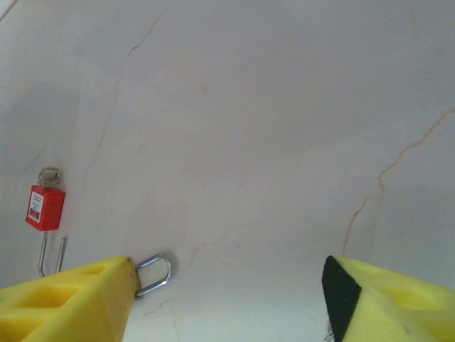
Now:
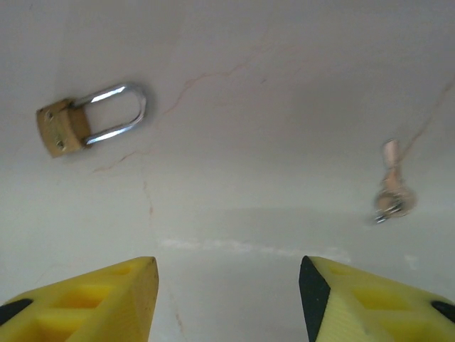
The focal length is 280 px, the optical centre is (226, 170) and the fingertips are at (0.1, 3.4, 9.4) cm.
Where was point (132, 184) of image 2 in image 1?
[167, 325]
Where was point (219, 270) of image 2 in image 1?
out of view
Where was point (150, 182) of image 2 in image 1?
[178, 322]
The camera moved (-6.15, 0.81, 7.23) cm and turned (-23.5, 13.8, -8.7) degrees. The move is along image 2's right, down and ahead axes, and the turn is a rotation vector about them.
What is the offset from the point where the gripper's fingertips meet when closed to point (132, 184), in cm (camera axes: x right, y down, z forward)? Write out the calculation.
In image 1: (167, 325)
Lens distortion: small
Corrected for the turn = (167, 325) rotated by (23.5, -13.8, 8.7) degrees = (89, 189)
Parallax in x = 89 - 132 = -43 px
Pixels from centre = 89 - 226 = -137 px
Depth = (focal length * move right - pixels from centre * move ahead) / parallax = (280 * (-6.15) - (-137) * 7.23) / (-43) = (-1722 - (-990.51)) / (-43) = -731.49 / (-43) = 17.0 cm
Right of the camera = (x - centre x) * depth / focal length = (132 - 226) * 17.0 / 280 = -5.7 cm
Down from the camera = (y - centre y) * depth / focal length = (184 - 170) * 17.0 / 280 = 0.8 cm
From the fingertips = (right, down, depth) - fingertips = (-5.7, 0.8, 17.0) - (0.1, 3.4, 9.4) = (-5.8, -2.6, 7.6) cm
Would the fingertips close on that exact spot? no
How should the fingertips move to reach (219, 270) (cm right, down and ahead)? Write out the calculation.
In image 1: out of view, so can't triangulate
Estimated depth ≈ 16.1 cm
Right of the camera = (x - centre x) * depth / focal length = (219 - 226) * 16.1 / 280 = -0.4 cm
Down from the camera = (y - centre y) * depth / focal length = (270 - 170) * 16.1 / 280 = 5.8 cm
From the fingertips = (right, down, depth) - fingertips = (-0.4, 5.8, 16.1) - (0.1, 3.4, 9.4) = (-0.5, 2.4, 6.7) cm
Would the fingertips close on that exact spot? no
